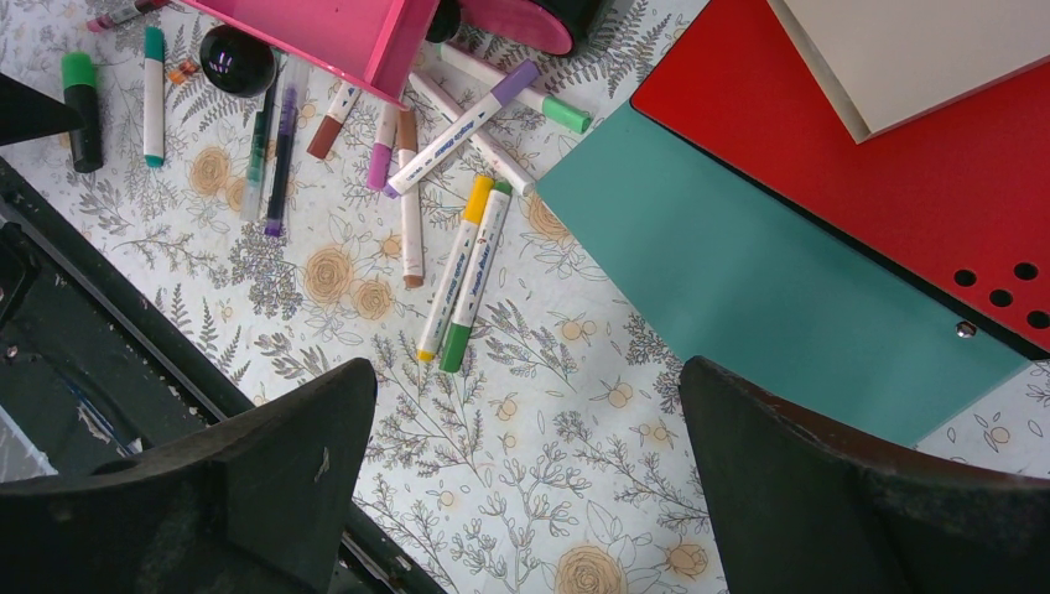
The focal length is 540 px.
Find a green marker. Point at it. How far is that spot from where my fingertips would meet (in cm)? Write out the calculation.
Where the fingertips would meet: pixel (527, 369), depth ~ 14.9 cm
Green marker: pixel (497, 207), depth ~ 33.4 cm
Forward = object depth - fingertip depth = 33.4 - 14.9 = 18.5 cm
Right of the fingertips ~ -2.0 cm
Down from the fingertips ~ -7.8 cm
Distance = sqrt(forward**2 + right**2 + down**2) = sqrt(18.5**2 + (-2.0)**2 + (-7.8)**2) = 20.2 cm
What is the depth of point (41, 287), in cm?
46.1
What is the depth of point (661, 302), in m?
0.300
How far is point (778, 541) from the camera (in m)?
0.091
